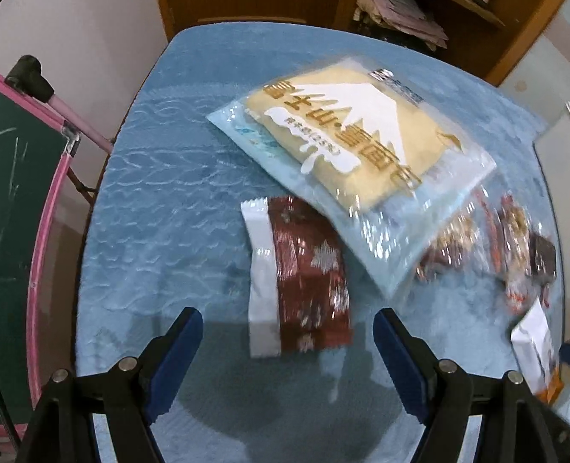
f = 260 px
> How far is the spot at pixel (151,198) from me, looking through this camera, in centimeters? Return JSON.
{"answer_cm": 14.4}
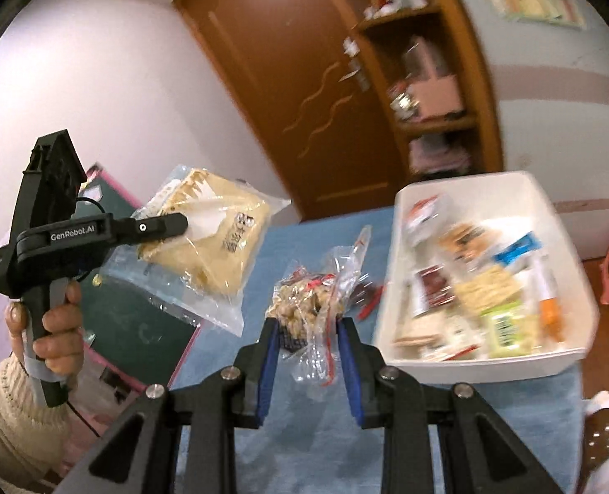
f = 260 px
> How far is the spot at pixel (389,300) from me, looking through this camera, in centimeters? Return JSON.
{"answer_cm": 26.8}
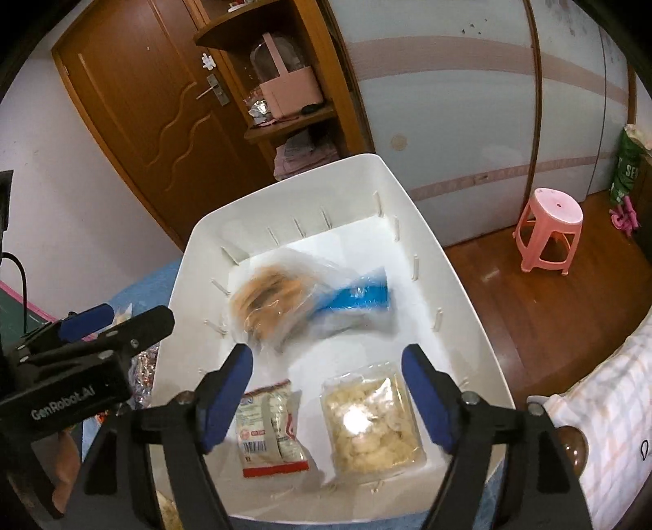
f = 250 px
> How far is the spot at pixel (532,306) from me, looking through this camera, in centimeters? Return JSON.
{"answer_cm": 76.8}
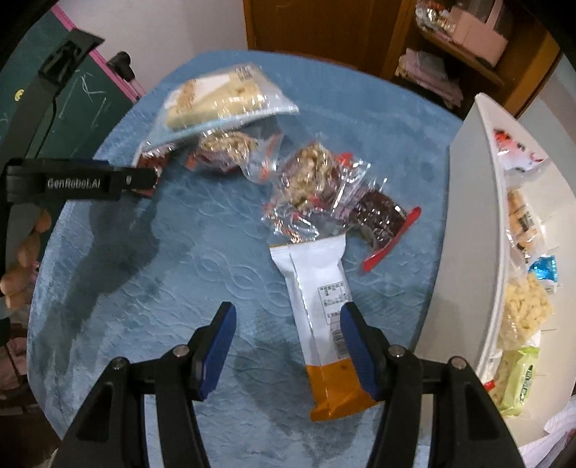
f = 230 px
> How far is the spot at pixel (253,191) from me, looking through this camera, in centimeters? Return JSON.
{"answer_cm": 18.3}
